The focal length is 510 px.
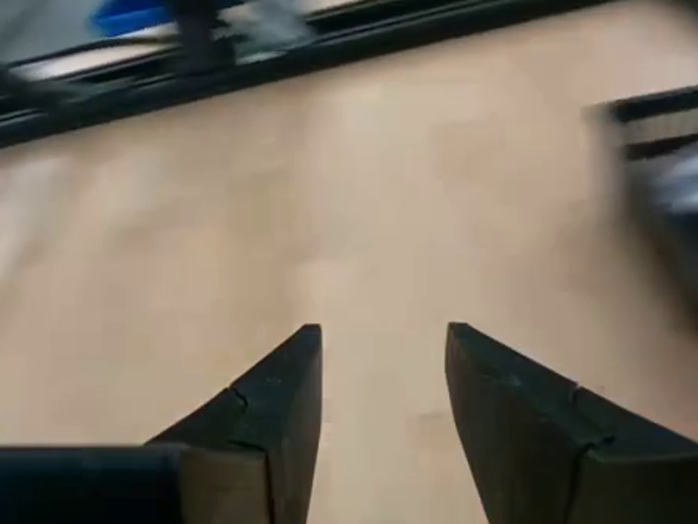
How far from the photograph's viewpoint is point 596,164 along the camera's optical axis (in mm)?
289

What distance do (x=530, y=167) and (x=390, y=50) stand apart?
17.8cm

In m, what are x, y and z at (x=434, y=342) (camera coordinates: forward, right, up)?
(0.232, 0.039, -0.037)

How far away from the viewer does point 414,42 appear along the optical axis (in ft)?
1.338

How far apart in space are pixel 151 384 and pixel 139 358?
1.9 cm

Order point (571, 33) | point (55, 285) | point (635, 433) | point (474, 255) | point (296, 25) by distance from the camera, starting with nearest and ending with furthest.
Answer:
point (635, 433), point (474, 255), point (55, 285), point (571, 33), point (296, 25)

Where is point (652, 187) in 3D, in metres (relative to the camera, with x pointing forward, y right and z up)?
(0.208, 0.124, 0.031)

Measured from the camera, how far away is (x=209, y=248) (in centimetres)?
30.0

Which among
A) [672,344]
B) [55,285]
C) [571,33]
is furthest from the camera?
[571,33]

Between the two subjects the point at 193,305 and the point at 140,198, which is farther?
the point at 140,198

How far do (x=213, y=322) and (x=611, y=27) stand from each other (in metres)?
0.361

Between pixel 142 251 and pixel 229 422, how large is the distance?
0.272 meters

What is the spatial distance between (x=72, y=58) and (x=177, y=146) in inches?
9.90

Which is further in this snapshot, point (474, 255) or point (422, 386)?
point (474, 255)

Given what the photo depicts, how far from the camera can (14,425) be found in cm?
24.0

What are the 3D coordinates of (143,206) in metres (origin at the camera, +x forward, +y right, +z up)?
(0.337, -0.140, 0.038)

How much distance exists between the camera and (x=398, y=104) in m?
0.362

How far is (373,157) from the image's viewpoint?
328 mm

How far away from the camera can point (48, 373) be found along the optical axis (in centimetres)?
25.8

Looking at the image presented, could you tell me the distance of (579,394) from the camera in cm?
7.2

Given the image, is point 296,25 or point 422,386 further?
point 296,25

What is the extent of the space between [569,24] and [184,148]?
1.029 ft

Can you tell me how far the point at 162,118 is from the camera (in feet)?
1.340
